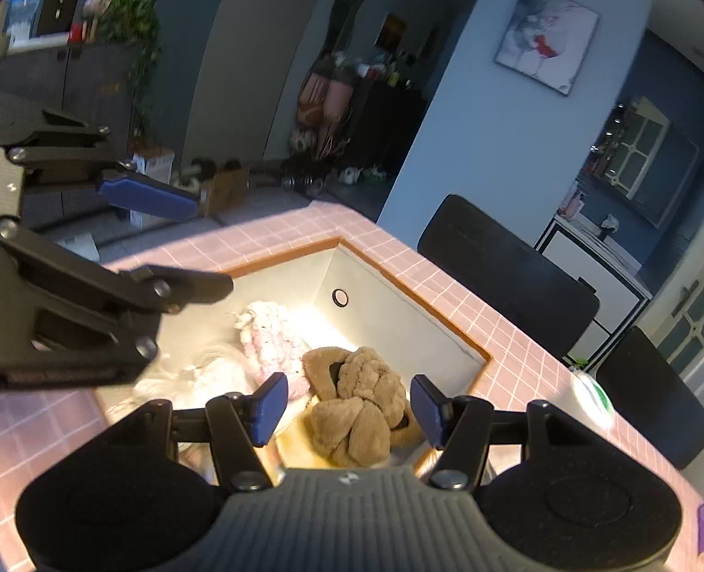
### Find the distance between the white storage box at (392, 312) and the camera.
36.8 centimeters.

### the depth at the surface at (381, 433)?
26.4 centimeters.

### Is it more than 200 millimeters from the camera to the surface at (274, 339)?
Yes.

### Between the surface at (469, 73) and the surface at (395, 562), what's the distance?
203.5 centimeters.

